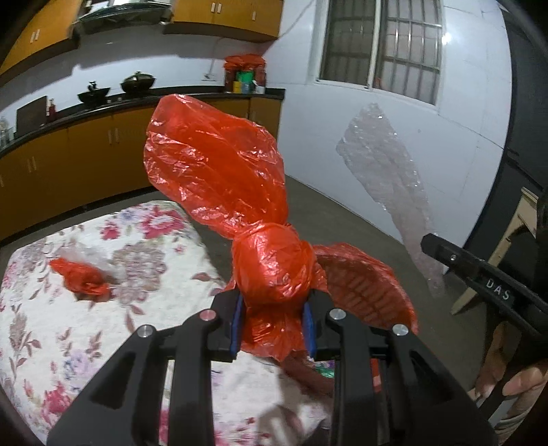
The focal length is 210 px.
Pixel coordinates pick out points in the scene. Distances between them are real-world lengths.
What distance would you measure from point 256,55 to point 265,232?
2534 millimetres

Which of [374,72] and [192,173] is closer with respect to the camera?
[192,173]

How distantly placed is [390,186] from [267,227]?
119 millimetres

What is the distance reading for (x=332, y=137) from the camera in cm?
156.7

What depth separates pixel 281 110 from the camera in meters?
1.893

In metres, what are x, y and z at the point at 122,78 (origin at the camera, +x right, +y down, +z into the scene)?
(-1.380, -1.335, 1.191)

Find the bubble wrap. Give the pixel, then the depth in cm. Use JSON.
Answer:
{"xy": [387, 172], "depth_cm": 15.0}

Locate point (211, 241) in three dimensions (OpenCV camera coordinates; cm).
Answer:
(-35.2, 9.9, 116.2)

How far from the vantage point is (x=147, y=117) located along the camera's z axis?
3.943ft

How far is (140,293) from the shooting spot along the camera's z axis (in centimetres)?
26.8

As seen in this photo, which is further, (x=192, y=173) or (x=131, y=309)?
(x=131, y=309)

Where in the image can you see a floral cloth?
(61, 329)

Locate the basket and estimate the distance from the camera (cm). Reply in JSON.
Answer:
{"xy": [366, 284], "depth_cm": 39.8}

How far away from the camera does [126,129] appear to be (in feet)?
3.720

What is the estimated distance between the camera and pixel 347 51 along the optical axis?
1321 mm

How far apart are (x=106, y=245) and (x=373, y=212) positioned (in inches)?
62.58

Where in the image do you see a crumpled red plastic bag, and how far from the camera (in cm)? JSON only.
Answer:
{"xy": [219, 178], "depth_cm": 10.2}

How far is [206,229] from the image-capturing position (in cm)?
125.5

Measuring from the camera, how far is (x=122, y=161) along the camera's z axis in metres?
1.234

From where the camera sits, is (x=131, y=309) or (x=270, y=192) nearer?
(x=270, y=192)
